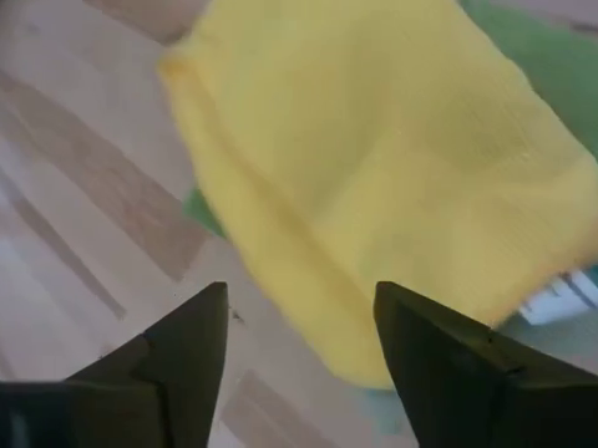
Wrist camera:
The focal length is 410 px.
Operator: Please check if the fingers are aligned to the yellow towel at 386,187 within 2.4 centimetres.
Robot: no
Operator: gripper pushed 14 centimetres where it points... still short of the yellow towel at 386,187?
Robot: no
